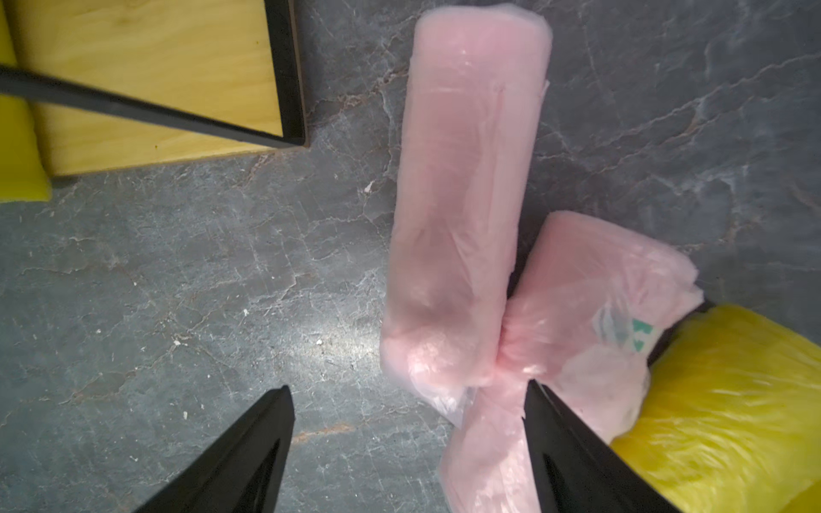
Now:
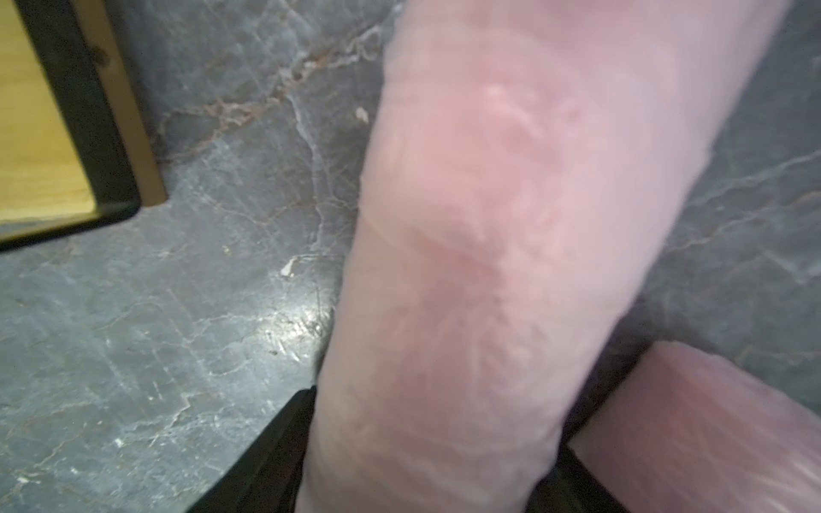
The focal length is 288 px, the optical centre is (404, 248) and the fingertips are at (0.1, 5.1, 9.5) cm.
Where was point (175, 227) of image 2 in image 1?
[310, 163]
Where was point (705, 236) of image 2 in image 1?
[613, 164]
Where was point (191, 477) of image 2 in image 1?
[286, 341]
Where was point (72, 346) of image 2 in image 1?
[235, 239]
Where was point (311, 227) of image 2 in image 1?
[384, 162]
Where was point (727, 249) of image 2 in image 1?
[628, 173]
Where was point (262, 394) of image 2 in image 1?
[342, 274]
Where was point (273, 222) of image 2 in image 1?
[364, 159]
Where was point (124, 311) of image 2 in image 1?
[270, 216]
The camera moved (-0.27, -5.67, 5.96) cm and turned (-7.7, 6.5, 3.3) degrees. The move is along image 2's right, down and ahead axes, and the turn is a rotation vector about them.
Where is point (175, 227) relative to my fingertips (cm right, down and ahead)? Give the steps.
Same point in image 1: (310, 163)
Lens distortion: small, but non-square pixels can throw off triangulation
Depth by eye: about 9.1 cm
Right of the camera = (x - centre x) * depth / focal length = (175 - 404) * 9.1 / 288 = -7.2 cm
Down from the camera = (y - centre y) * depth / focal length = (227 - 248) * 9.1 / 288 = -0.7 cm
From the fingertips = (right, down, depth) - fingertips = (-7.2, -0.7, 9.1) - (0.1, 5.1, 9.5) = (-7.3, -5.8, -0.4) cm
Is that point where the fingertips would close? no
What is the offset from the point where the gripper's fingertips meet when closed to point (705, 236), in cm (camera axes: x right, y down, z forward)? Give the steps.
Same point in image 1: (613, 164)
Lens distortion: small
With the camera's turn undone = (613, 164) rotated by (7.7, -6.5, -3.3) degrees = (570, 117)
Shift in x = 570 - 705 = -135 px
Pixels from centre = 570 - 404 = 166 px
Depth = (focal length * move right - pixels from centre * move ahead) / shift = (288 * (-0.27) - 166 * 5.96) / (-135) = (-77.76 - 989.36) / (-135) = -1067.12 / (-135) = 7.9 cm
Right of the camera = (x - centre x) * depth / focal length = (705 - 404) * 7.9 / 288 = 8.3 cm
Down from the camera = (y - centre y) * depth / focal length = (236 - 248) * 7.9 / 288 = -0.3 cm
From the fingertips = (right, down, depth) - fingertips = (8.3, -0.3, 7.9) - (0.1, 5.1, 9.5) = (8.2, -5.4, -1.6) cm
Is that point where the fingertips would close? no
